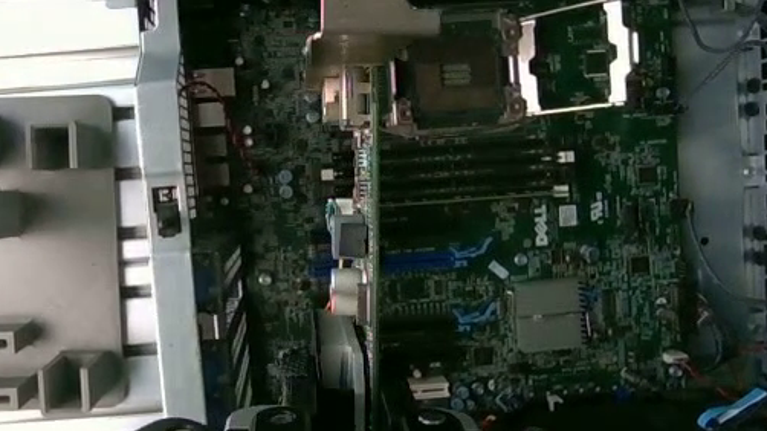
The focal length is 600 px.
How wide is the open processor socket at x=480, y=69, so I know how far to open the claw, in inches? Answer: 2.9 inches
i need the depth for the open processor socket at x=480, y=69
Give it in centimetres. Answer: 37.9 centimetres
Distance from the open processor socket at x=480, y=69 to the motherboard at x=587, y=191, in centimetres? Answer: 10.5 centimetres
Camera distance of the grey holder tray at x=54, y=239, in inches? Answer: 15.6 inches
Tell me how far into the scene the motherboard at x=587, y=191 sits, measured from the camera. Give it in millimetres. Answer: 386 millimetres
